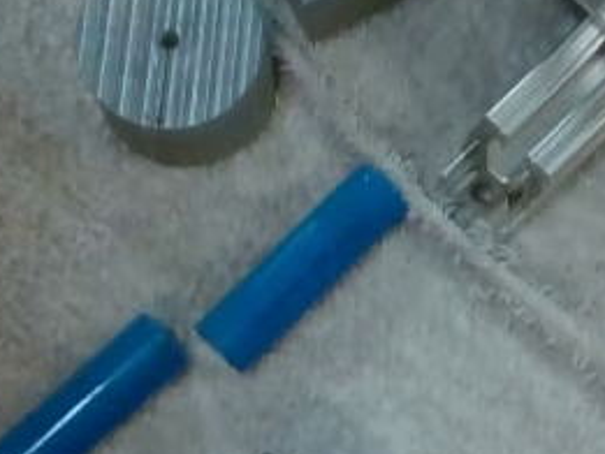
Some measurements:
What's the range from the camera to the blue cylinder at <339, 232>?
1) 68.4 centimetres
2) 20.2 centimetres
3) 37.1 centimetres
3
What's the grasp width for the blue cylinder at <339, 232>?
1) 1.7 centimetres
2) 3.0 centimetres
1
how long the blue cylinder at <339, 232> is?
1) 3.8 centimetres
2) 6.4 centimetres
2
